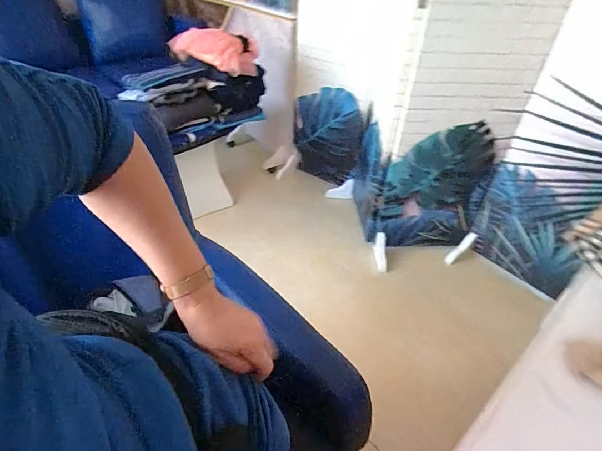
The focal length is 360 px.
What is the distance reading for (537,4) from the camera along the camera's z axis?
1.108 meters

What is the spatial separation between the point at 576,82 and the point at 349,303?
1.002 m

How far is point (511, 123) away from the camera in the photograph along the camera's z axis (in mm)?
1267

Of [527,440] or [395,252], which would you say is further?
[395,252]

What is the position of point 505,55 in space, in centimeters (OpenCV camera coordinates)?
(63.7, -53.1, 117.1)

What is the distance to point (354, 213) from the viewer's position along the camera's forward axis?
1.668 m

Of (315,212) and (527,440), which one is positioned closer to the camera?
(527,440)

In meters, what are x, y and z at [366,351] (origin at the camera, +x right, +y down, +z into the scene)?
(0.219, 0.426, 1.226)

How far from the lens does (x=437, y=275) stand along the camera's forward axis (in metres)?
1.460

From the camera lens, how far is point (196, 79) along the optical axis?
51.93 inches

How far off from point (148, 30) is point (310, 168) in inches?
44.85

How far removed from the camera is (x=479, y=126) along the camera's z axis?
127.4 cm

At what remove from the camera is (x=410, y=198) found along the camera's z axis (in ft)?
4.694

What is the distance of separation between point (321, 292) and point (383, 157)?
56.1cm

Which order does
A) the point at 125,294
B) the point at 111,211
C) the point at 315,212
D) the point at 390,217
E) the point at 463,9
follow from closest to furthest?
the point at 111,211 < the point at 125,294 < the point at 463,9 < the point at 390,217 < the point at 315,212

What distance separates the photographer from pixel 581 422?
0.287 metres

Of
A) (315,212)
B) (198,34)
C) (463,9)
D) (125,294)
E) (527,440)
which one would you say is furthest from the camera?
(315,212)

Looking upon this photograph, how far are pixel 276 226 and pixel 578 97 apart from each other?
1.132 metres

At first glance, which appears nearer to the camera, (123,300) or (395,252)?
(123,300)

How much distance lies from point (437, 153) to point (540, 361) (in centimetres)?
110.6

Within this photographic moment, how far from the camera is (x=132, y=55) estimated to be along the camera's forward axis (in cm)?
207.2

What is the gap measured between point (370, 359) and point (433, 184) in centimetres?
68.7

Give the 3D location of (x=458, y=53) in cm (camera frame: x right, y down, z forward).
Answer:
(48.5, -53.0, 115.4)
